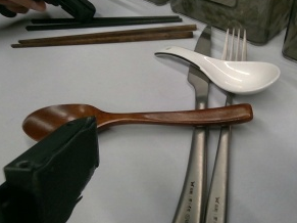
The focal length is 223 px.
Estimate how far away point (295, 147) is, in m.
0.149
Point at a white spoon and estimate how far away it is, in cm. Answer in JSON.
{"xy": [233, 73], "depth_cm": 18.9}
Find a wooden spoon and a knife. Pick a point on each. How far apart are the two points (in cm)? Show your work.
Wooden spoon: pixel (131, 119), depth ≈ 16.7 cm
Knife: pixel (197, 133), depth ≈ 16.3 cm
Offset in the image plane ≈ 5.0 cm
Depth offset = 16.7 - 16.3 = 0.4 cm
Straight-line distance = √(offset in the image plane² + depth offset²) = √(5.0² + 0.4²) = 5.0 cm
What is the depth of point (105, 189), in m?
0.149
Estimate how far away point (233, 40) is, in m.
0.217
